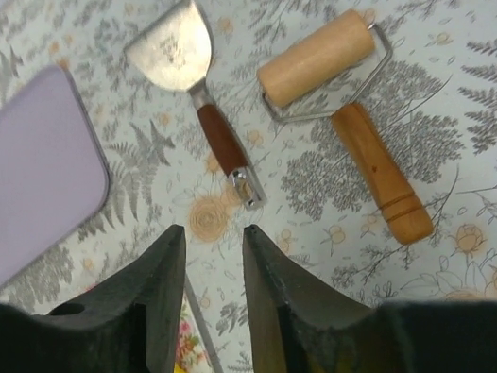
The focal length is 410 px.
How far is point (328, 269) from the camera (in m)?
0.333
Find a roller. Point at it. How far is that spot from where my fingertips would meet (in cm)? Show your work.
Where the fingertips would meet: pixel (213, 234), depth ≈ 14.9 cm
Roller: pixel (340, 44), depth ≈ 32.7 cm
Ahead = object depth − fingertip depth = 32.7 − 14.9 = 17.8 cm
Right of the fingertips ≈ 10.1 cm
Down from the fingertips ≈ -13.0 cm
Straight-line distance = √(ahead² + right² + down²) = √(17.8² + 10.1² + (-13.0)²) = 24.2 cm
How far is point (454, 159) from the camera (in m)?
0.306
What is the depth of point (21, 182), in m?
0.515
